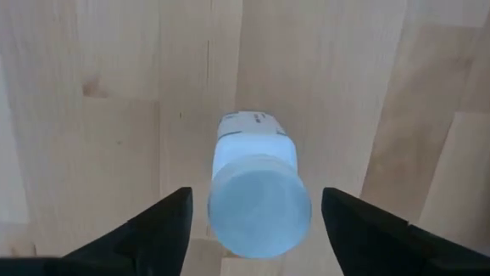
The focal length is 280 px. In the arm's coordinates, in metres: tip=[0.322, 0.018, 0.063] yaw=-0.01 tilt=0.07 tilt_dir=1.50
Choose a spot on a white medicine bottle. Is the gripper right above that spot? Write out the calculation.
White medicine bottle: pixel (258, 204)
Where the gripper would land: (258, 198)
Gap right in the image: about 0.000 m
Gap up in the image: about 0.002 m
Image right, in the arm's axes = (cos(yaw), sin(yaw)) = (cos(-0.01), sin(-0.01)) = (1.000, -0.010)
Image up, in the arm's axes = (-sin(yaw), cos(yaw)) = (0.010, 1.000)
Move = gap right * image right + gap up * image up = 0.000 * (1.000, -0.010) + 0.002 * (0.010, 1.000) = (0.000, 0.002) m
Goal = tip + move = (0.322, 0.018) + (0.000, 0.002) = (0.322, 0.020) m
Distance to move = sqrt(0.000^2 + 0.002^2) = 0.002 m
Lined up (within 0.02 m)? 0.002 < 0.02, so yes
